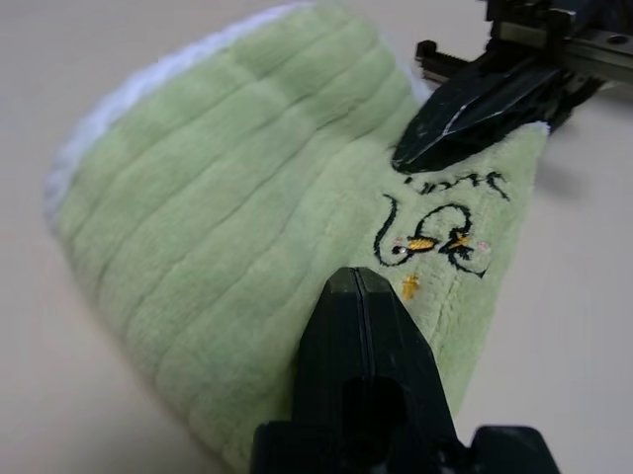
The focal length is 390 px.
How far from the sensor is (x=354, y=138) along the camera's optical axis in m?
0.216

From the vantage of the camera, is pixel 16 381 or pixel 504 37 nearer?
pixel 16 381

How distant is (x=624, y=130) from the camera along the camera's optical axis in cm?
21.8

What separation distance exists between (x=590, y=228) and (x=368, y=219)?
9.7 cm

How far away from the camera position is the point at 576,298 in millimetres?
147

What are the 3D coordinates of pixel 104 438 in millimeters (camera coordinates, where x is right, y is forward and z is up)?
(-58, 106, -54)

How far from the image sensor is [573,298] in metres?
0.147

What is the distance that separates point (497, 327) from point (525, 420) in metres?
0.032

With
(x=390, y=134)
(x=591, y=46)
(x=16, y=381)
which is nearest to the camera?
(x=16, y=381)

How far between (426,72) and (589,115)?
99 millimetres

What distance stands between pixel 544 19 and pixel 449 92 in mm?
47

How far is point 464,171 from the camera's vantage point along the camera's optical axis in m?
0.198

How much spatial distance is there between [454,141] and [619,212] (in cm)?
8.1

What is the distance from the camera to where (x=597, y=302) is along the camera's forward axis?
0.146 metres

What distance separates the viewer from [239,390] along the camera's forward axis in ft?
0.447

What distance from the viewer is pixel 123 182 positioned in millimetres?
170

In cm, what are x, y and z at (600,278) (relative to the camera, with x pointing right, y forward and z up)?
(11.2, 15.3, -1.5)

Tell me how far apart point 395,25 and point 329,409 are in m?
0.300

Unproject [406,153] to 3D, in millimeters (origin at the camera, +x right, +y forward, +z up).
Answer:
(48, 208, 46)

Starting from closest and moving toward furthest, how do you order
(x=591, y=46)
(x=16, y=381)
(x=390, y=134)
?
(x=16, y=381) < (x=591, y=46) < (x=390, y=134)

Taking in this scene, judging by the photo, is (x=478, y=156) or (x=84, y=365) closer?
(x=84, y=365)

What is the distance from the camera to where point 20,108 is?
8.71 inches

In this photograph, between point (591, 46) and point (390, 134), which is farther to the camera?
point (390, 134)
